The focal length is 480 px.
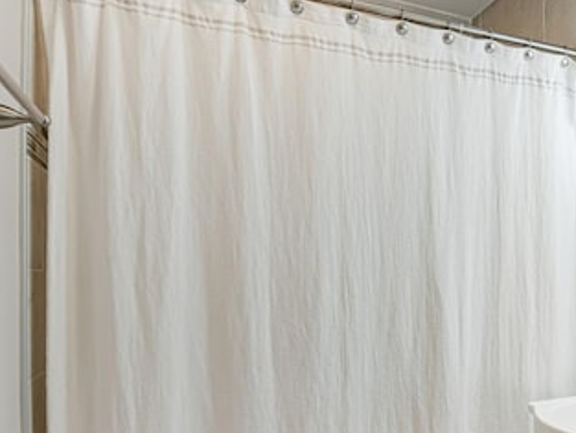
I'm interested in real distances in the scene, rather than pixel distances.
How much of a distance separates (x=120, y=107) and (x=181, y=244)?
0.34 meters

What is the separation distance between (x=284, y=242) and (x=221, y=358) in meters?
0.34

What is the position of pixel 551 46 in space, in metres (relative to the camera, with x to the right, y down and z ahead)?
(0.88, -0.56, 1.57)

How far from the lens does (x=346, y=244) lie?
131 cm

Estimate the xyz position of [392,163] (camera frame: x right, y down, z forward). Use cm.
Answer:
(31, -15, 138)

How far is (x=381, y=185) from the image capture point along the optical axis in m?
1.37

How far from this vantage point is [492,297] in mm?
1415

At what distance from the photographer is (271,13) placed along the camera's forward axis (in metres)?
1.37

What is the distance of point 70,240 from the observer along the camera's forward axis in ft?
3.94

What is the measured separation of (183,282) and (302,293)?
0.98 feet

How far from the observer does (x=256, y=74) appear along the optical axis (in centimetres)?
134

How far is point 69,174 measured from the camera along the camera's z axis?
1.22 m

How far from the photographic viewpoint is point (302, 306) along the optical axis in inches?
50.0

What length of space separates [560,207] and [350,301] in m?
0.81

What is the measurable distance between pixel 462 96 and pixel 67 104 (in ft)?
3.48

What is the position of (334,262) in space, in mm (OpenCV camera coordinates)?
(132, 130, 1296)

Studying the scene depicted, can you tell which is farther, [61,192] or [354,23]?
[354,23]

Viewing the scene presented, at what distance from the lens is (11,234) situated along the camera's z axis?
109 cm

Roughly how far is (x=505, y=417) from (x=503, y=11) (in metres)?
1.73

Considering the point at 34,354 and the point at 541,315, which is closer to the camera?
the point at 34,354
